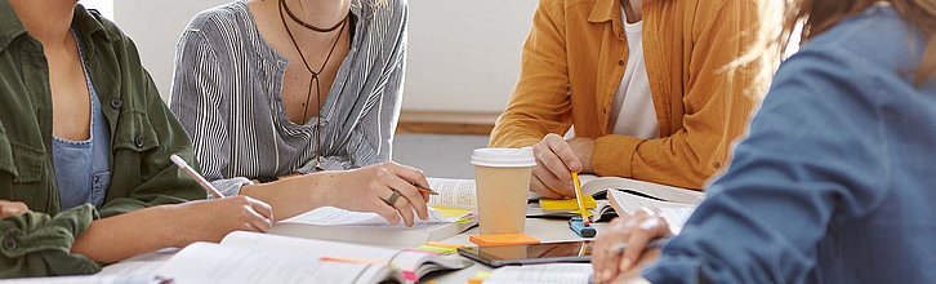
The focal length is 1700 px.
Distance, the notebook located at [380, 230] to the open book located at [623, 189], in cm? Round it. Say it as you would aloud.
Forty-eight centimetres

Answer this for the image: the tablet device closer to the camera than the open book located at [623, 189]? Return a boolean.
True

The white paper coffee cup: less than 400 centimetres from camera? Return a boolean.
True

I want the one farther from the camera, the notebook located at [380, 230] or point [576, 94].
Point [576, 94]

the camera and point [628, 100] more than 100 centimetres apart? Return a boolean.
True

For this image, determine the depth of point [168, 159]. Measure in cm. Round it. Say it as you would aloud.
Two hundred forty-nine centimetres

From where this photo was taken, how far away is point [685, 168], in cm? Round it. Say it as you would aloud.
Two hundred eighty-four centimetres

Can you measure point [685, 168] to the white paper coffee cup located at [502, 187], in cm? Round it. Say it as you would aloud.
Fifty-two centimetres

